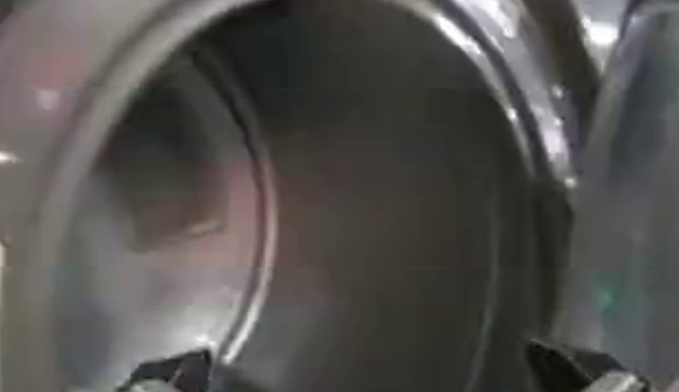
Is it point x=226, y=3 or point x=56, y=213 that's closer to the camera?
Point x=56, y=213
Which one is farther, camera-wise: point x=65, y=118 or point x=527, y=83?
Point x=527, y=83
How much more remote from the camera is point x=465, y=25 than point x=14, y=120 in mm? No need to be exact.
210 millimeters
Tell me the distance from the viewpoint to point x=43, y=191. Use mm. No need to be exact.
353 millimeters
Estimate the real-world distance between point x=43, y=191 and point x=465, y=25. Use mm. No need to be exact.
333 millimeters
